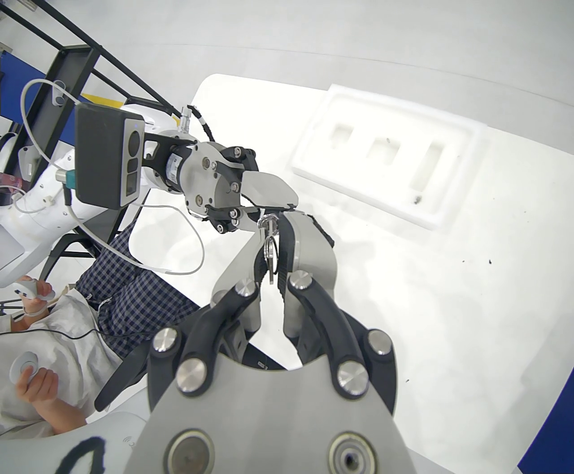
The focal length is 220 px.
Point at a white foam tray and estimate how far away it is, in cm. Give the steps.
Location: (401, 157)
Edge pixels: (313, 117), (465, 180)
Apparent size = sqrt((465 - 313)**2 + (180 - 117)**2) = 165 px
Real size ~ 31.8 cm
Depth = focal length * real size / apparent size = 220 * 31.8 / 165 = 42.4 cm
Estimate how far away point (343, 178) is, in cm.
42.7
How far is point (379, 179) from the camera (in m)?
0.41
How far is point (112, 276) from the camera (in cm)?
70.0
